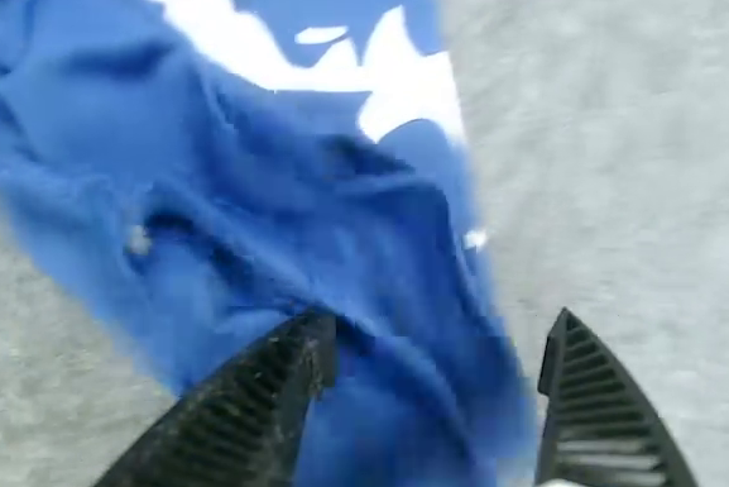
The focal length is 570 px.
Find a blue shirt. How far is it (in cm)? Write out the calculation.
Position in the image: (287, 204)
Edges: (62, 283), (471, 183)
Apparent size = sqrt((471 - 62)^2 + (283 - 183)^2) = 421 px
Real size: about 11.8 cm
Distance from the camera = focal length * real size / apparent size = 570 * 11.8 / 421 = 16.0 cm
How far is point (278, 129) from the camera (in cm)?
14.6
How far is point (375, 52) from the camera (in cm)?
15.5
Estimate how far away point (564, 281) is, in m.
0.197
